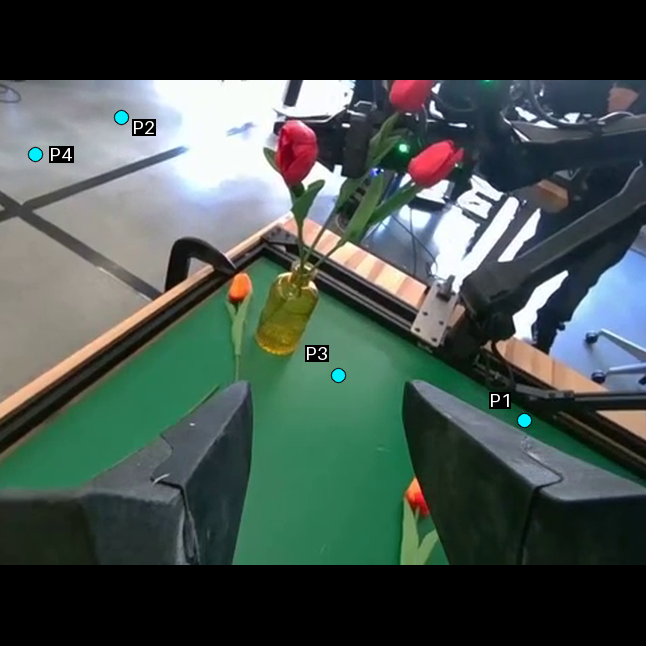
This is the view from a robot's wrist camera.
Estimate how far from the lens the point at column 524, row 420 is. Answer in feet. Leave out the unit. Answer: 2.2
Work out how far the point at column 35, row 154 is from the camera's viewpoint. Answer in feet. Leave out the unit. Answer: 7.1
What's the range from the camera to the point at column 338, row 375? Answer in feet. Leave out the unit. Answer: 2.0
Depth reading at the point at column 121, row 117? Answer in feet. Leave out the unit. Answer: 9.2
